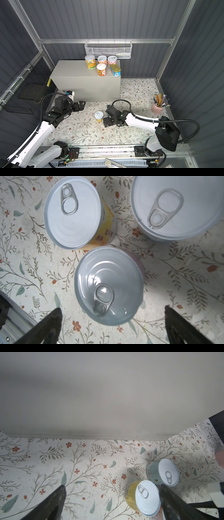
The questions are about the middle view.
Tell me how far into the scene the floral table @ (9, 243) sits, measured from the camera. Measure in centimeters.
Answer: ~23.6 centimeters.
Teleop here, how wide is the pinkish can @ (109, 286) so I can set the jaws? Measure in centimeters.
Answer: ~7.4 centimeters.
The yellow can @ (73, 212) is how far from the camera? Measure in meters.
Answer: ~0.116 meters.
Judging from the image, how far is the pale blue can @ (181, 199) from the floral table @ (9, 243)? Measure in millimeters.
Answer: ~326 millimeters.
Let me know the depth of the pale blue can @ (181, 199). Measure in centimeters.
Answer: ~8.7 centimeters.
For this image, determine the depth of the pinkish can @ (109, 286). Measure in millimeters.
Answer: ~107 millimeters.
